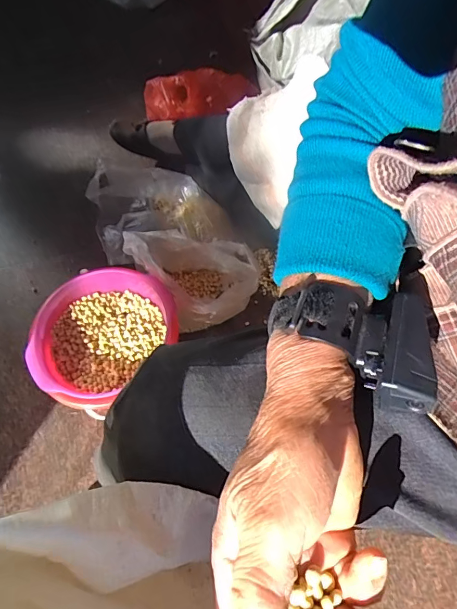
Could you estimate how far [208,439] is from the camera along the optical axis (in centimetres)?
23.2

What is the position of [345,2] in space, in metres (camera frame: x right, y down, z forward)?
(0.258, -0.667, 0.885)

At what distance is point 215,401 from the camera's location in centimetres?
24.0

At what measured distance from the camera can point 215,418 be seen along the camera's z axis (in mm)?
236

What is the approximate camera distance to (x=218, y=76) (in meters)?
1.043

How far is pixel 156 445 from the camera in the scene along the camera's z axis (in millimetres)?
235

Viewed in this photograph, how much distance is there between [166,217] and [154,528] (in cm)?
77.1

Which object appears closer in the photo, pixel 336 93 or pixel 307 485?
pixel 307 485

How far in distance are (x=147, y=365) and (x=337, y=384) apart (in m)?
0.124

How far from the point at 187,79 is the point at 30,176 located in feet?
1.531

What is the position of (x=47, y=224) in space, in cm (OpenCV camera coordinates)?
(-43.8, -19.4, 97.2)

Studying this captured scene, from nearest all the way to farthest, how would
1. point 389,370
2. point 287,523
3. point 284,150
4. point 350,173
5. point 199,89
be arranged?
point 287,523, point 389,370, point 350,173, point 284,150, point 199,89

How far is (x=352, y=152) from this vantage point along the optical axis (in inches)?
9.95

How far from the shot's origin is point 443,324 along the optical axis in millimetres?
266

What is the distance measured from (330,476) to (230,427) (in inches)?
2.67

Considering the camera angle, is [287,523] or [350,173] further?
[350,173]

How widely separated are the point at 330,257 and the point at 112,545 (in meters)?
0.190

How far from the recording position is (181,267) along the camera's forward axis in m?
0.823

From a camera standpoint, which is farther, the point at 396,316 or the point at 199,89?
the point at 199,89

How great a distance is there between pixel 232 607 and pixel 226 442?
0.255 feet

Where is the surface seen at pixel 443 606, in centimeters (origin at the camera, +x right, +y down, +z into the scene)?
(31.3, 43.9, 58.4)

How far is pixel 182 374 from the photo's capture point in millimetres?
253

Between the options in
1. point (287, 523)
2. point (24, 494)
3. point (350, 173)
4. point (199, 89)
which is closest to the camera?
point (287, 523)
